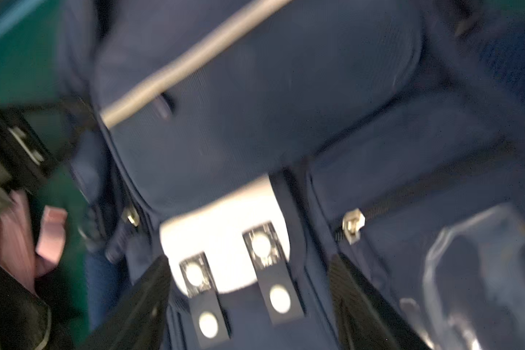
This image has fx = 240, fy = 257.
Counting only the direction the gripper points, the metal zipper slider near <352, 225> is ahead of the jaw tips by 80 millimetres.
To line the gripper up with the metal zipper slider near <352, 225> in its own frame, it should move 84 millimetres to the right and 53 millimetres down.
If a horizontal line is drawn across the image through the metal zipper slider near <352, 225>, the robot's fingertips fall below it.
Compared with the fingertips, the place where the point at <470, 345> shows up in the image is lower.
